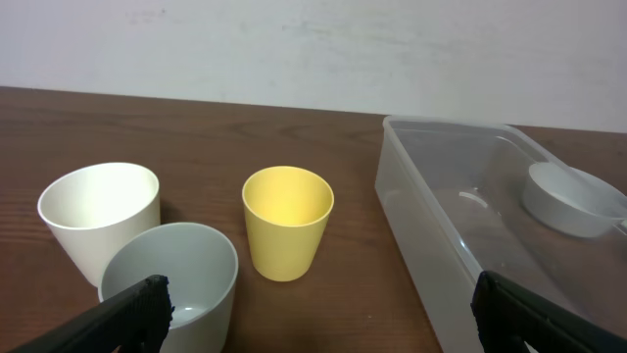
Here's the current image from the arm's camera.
> L/R offset to the grey cup at pixel (177, 279) from the tips? Roughly is fine. Don't guess: give missing if it isn't shown.
left 10 centimeters
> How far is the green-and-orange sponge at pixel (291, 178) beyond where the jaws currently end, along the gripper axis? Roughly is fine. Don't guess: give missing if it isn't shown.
missing
